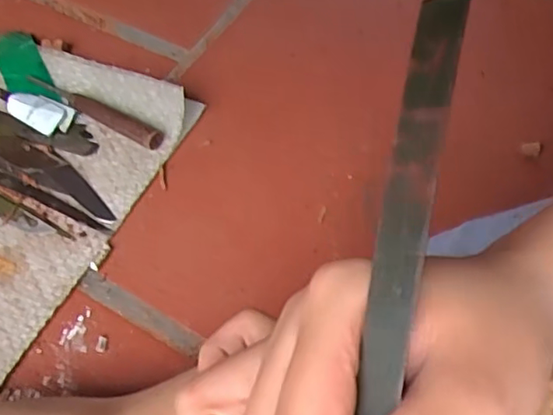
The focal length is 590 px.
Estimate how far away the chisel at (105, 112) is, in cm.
58.0
